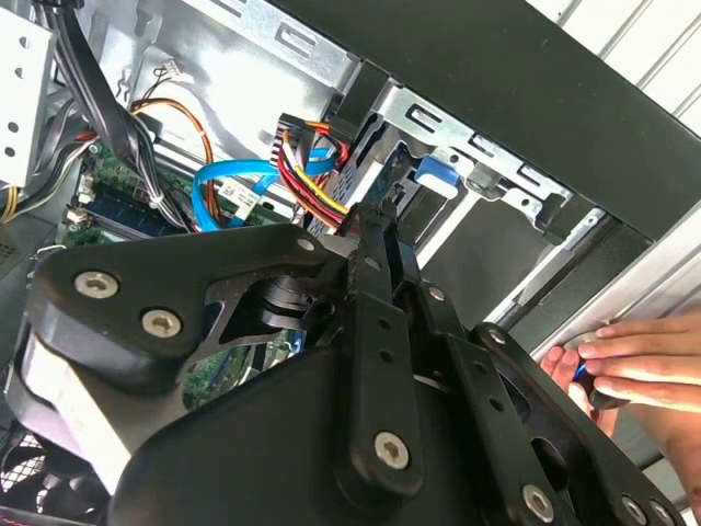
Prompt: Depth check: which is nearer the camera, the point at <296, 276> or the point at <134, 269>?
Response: point at <134, 269>

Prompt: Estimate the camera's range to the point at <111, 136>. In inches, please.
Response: 7.6

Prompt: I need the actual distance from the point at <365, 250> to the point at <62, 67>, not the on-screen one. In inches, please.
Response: 5.6

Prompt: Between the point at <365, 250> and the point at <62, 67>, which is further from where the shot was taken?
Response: point at <62, 67>

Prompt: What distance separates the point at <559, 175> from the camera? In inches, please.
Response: 5.9

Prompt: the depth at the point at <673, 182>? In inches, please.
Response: 6.0

